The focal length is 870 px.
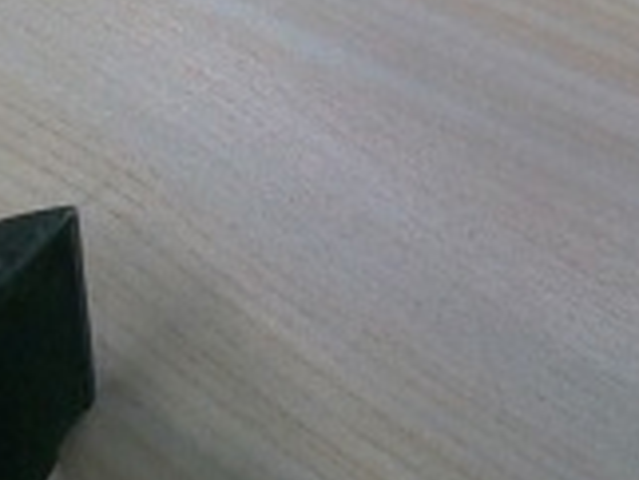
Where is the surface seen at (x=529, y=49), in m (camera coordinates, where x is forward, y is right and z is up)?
(0.116, 0.029, 0.026)

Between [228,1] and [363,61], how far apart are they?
0.88 inches

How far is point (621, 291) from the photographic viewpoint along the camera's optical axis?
0.102 meters

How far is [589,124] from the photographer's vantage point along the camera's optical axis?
0.111m

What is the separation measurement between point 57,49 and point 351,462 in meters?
0.070

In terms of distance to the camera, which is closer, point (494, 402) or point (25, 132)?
point (494, 402)

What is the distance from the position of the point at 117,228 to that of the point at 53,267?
0.108 feet

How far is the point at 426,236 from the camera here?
10.7cm

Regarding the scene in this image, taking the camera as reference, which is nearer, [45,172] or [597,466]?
[597,466]

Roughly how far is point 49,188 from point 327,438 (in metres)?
0.048

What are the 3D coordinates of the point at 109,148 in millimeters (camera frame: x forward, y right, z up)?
(117, -27, 12)

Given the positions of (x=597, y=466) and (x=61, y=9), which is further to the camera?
(x=61, y=9)

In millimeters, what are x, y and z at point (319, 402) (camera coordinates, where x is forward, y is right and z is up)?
(101, 0, -18)

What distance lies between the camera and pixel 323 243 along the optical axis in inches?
4.26

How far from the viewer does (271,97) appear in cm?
11.7

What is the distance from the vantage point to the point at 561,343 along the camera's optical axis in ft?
0.328

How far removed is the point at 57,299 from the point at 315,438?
3.4cm

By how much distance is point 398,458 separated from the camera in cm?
9.7

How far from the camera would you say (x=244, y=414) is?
0.101 metres

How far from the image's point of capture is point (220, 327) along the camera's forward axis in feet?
0.347

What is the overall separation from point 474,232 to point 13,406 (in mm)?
56
